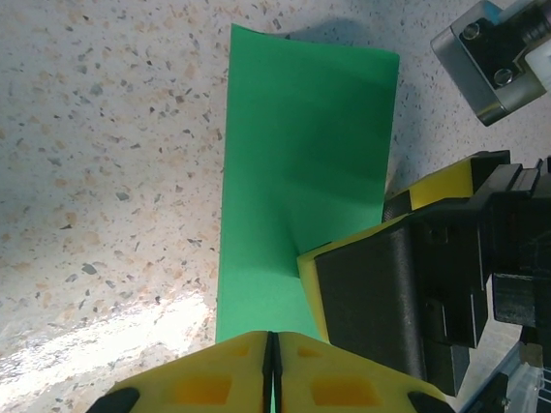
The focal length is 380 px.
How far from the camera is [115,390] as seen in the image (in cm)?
6.2

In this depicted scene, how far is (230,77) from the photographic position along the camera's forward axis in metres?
0.151

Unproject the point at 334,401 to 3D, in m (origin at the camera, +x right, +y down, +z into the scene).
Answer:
(0.011, 0.037, 0.071)

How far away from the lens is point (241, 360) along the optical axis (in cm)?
7.2

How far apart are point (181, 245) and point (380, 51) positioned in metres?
0.147

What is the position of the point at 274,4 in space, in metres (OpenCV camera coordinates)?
(0.000, -0.086, 0.160)

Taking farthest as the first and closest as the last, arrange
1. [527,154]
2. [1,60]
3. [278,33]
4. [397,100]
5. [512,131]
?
[527,154], [512,131], [397,100], [278,33], [1,60]

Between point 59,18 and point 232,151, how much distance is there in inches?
2.88

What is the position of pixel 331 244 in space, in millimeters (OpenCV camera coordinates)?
(24, 16, 159)

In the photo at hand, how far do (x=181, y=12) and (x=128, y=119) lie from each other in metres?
0.044

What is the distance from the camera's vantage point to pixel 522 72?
0.419ft

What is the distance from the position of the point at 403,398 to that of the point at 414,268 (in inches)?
2.64

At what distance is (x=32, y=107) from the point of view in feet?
0.351

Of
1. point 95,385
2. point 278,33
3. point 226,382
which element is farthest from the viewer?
point 278,33

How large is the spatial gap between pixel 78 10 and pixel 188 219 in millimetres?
77

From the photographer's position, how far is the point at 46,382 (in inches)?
4.68

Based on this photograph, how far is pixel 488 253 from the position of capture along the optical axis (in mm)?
119

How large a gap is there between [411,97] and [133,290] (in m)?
0.204

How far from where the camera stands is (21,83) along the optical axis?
0.104 meters

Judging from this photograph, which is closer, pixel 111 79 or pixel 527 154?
pixel 111 79

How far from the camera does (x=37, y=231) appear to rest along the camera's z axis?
112 mm

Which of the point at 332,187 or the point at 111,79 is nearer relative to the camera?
the point at 111,79

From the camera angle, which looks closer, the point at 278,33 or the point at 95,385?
the point at 95,385
